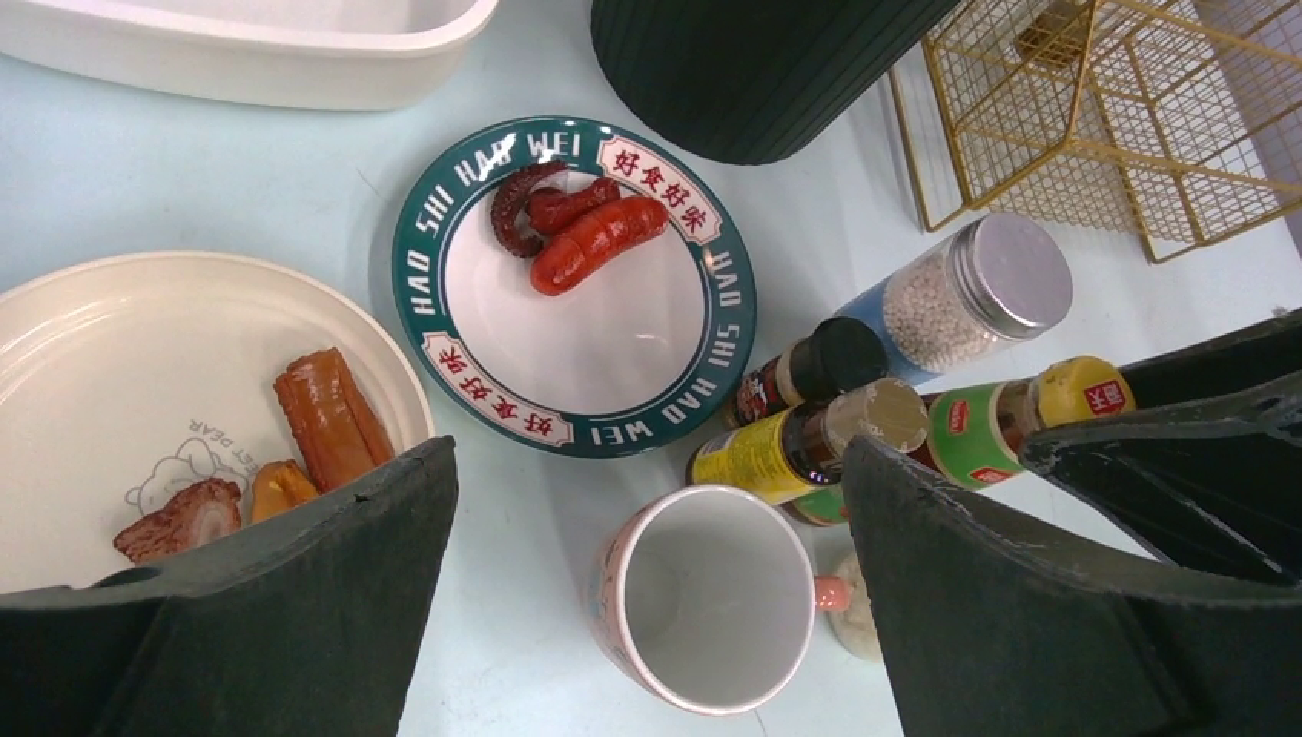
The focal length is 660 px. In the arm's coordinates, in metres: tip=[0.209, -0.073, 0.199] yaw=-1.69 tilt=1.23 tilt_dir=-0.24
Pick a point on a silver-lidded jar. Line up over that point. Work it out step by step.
Silver-lidded jar: at (978, 295)
Spot straight below the gripper: (522, 535)
Gap right in the picture ≈ 0.166 m
Gap up in the picture ≈ 0.091 m
Picture right, in the arm's axes = (cos(yaw), sin(yaw)) = (cos(-1.69), sin(-1.69)) = (-0.119, -0.993)
Picture up, in the arm's axes = (-sin(yaw), cos(yaw)) = (0.993, -0.119)
Move = gap right × picture right + gap up × picture up = 0.166 × (-0.119, -0.993) + 0.091 × (0.993, -0.119) = (0.071, -0.176) m
Target = tip + move = (0.209, -0.073) + (0.071, -0.176) = (0.280, -0.249) m
Distance to move = √(0.071² + (-0.176)²) = 0.190 m
Lined up to begin with (within 0.02 m)? 0.190 ≥ 0.02, so no
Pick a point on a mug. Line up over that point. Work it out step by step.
Mug: at (707, 594)
Spot straight below the gripper: (522, 535)
Gap right in the picture ≈ 0.082 m
Gap up in the picture ≈ -0.027 m
Picture right, in the arm's axes = (cos(yaw), sin(yaw)) = (cos(-1.69), sin(-1.69)) = (-0.119, -0.993)
Picture up, in the arm's axes = (-sin(yaw), cos(yaw)) = (0.993, -0.119)
Move = gap right × picture right + gap up × picture up = 0.082 × (-0.119, -0.993) + (-0.027) × (0.993, -0.119) = (-0.037, -0.078) m
Target = tip + move = (0.209, -0.073) + (-0.037, -0.078) = (0.172, -0.151) m
Distance to move = √((-0.037)² + (-0.078)²) = 0.086 m
Lined up to begin with (within 0.02 m)? 0.086 ≥ 0.02, so no
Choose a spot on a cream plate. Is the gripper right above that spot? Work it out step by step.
Cream plate: at (151, 338)
Spot straight below the gripper: (522, 535)
Gap right in the picture ≈ -0.170 m
Gap up in the picture ≈ 0.077 m
Picture right, in the arm's axes = (cos(yaw), sin(yaw)) = (cos(-1.69), sin(-1.69)) = (-0.119, -0.993)
Picture up, in the arm's axes = (-sin(yaw), cos(yaw)) = (0.993, -0.119)
Move = gap right × picture right + gap up × picture up = -0.170 × (-0.119, -0.993) + 0.077 × (0.993, -0.119) = (0.097, 0.160) m
Target = tip + move = (0.209, -0.073) + (0.097, 0.160) = (0.306, 0.087) m
Distance to move = √(0.097² + 0.160²) = 0.187 m
Lined up (within 0.02 m)? 0.187 ≥ 0.02, so no
